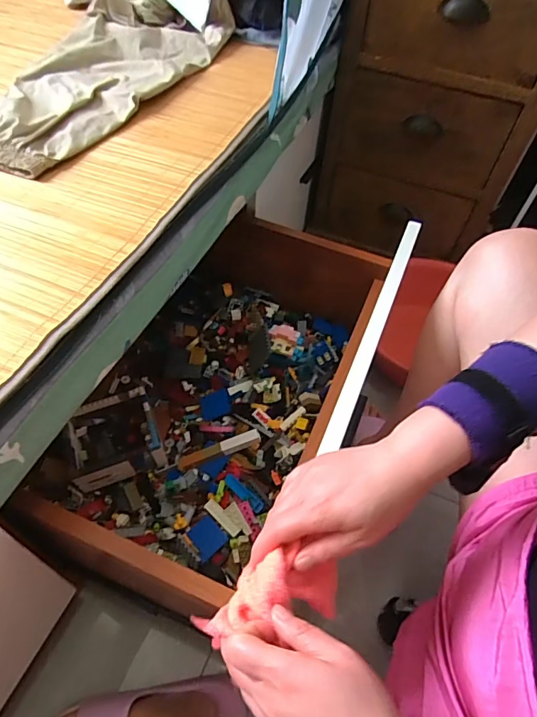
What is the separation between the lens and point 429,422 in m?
0.359

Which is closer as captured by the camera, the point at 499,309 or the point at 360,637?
the point at 499,309

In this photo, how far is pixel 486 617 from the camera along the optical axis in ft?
1.176

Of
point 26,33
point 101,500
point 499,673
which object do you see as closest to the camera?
point 499,673

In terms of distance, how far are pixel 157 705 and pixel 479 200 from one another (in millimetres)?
1039

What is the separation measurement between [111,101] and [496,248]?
55.3cm

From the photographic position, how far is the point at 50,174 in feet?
1.783

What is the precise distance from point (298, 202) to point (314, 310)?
0.531 m

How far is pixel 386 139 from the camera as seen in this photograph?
0.922 meters

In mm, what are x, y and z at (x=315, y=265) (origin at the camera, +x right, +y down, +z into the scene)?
(78, -150, 761)

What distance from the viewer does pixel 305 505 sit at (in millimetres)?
349

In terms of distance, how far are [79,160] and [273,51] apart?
0.437 m

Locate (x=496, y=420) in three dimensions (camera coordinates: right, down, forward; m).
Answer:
(0.176, 0.050, 0.343)

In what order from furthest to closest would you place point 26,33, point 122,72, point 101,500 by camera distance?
point 26,33 → point 122,72 → point 101,500

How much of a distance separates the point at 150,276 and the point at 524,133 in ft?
2.475

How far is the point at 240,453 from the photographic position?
0.657m

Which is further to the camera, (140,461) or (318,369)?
(318,369)

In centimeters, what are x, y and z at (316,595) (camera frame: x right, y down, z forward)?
(3.9, 19.4, 34.9)

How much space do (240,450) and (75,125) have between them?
484 mm

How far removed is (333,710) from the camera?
252 mm

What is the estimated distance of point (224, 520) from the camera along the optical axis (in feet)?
1.951

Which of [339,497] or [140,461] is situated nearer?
[339,497]

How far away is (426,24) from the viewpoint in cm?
78.0
